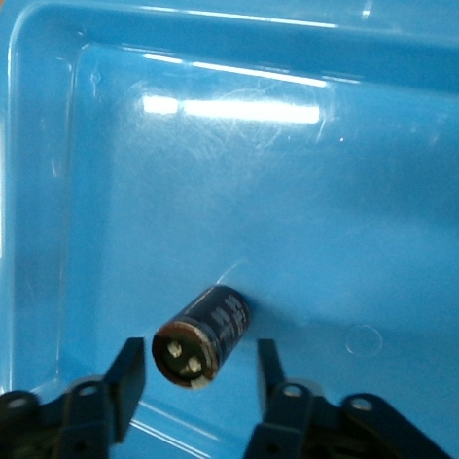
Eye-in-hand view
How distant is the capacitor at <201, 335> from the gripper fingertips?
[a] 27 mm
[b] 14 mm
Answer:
a
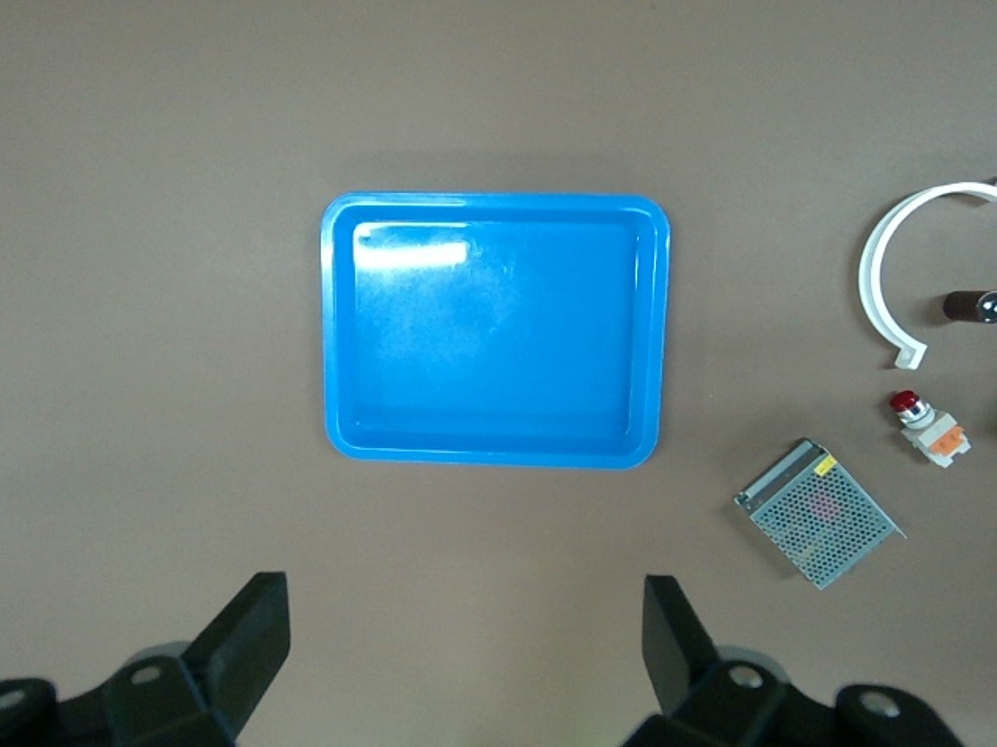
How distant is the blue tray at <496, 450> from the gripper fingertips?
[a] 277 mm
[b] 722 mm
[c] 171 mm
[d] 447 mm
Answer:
d
